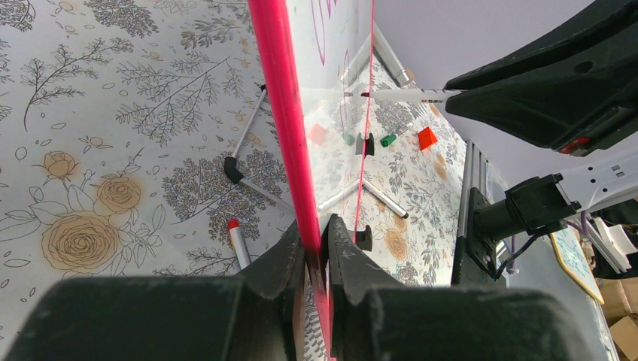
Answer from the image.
Distance of the white marker at 233,223 from the gripper fingertips? I need it in inches. Round it. Leave out the unit.
5
